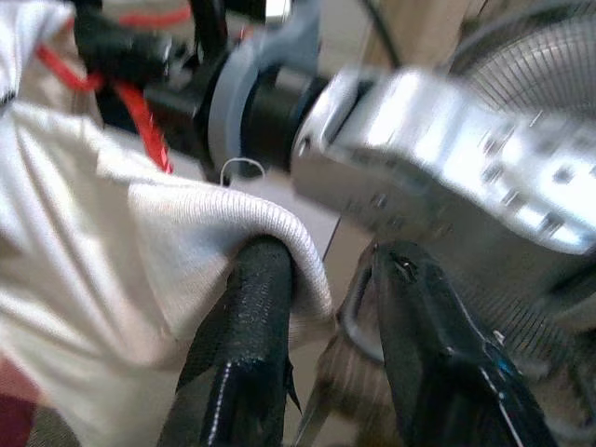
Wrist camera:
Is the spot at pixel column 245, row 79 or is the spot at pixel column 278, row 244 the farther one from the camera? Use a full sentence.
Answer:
Of the spot at pixel column 245, row 79 and the spot at pixel column 278, row 244, the more remote from the camera is the spot at pixel column 245, row 79.
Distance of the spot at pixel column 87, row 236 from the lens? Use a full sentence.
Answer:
In camera coordinates, the spot at pixel column 87, row 236 has a depth of 12.1 cm.
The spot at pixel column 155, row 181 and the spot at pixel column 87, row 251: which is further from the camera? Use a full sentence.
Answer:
Of the spot at pixel column 155, row 181 and the spot at pixel column 87, row 251, the one with the larger depth is the spot at pixel column 87, row 251.
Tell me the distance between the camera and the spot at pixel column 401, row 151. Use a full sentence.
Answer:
The spot at pixel column 401, row 151 appears at a camera distance of 10.6 cm.
